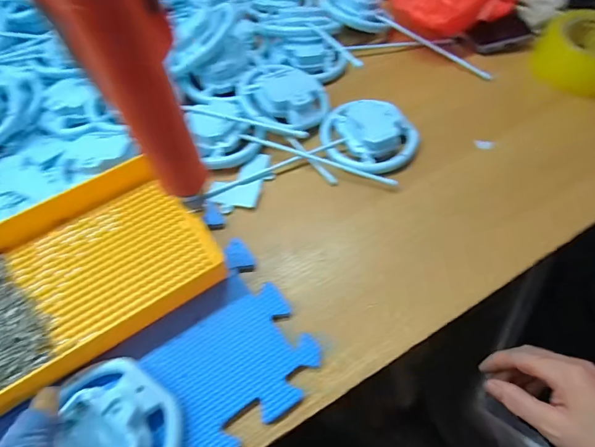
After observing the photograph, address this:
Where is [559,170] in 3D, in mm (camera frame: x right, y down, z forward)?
(281, -57, 397)

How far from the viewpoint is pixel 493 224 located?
37.0 cm

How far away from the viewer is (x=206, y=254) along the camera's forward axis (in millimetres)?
332

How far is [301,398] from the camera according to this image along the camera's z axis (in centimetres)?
28.3

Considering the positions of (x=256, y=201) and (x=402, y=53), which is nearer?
(x=256, y=201)

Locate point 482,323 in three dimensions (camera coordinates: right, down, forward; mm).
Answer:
(343, 186, 686)

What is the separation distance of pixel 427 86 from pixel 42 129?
0.478 metres

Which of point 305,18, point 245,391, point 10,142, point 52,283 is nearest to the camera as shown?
point 245,391

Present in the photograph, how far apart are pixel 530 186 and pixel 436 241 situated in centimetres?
12.9

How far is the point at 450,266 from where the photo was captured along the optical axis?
13.59 inches

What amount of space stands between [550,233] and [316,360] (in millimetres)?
254

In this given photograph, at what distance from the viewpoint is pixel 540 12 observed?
52.6 cm

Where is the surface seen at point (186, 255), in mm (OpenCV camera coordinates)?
(-100, 28, 332)

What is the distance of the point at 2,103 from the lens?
0.421 meters

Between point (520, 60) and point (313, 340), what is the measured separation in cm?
46.9

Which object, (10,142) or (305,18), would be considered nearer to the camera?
(10,142)

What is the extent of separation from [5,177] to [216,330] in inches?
11.95

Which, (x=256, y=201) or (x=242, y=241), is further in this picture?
(x=256, y=201)

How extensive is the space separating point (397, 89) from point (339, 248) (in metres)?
0.254

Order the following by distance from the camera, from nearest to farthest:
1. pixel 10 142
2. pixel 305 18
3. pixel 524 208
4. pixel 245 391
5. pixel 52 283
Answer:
pixel 245 391 < pixel 52 283 < pixel 524 208 < pixel 10 142 < pixel 305 18

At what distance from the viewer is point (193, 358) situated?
0.293 meters

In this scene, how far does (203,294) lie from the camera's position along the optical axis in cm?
31.9

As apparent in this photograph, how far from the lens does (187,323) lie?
310mm
